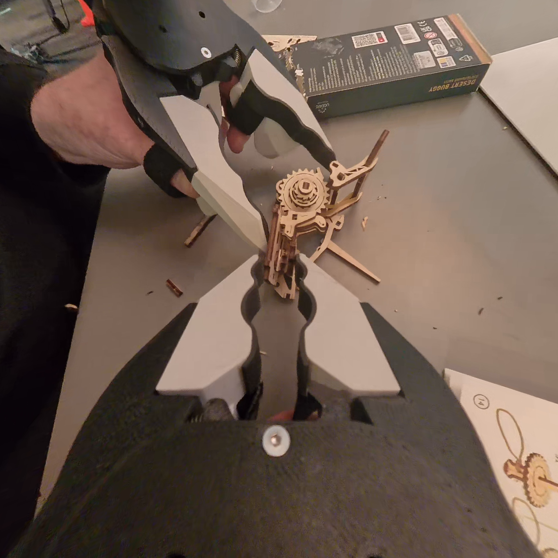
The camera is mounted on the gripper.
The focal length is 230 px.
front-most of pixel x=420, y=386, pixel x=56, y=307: pixel x=420, y=386
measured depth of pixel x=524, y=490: 10.0 cm
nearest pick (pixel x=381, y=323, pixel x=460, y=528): pixel x=460, y=528
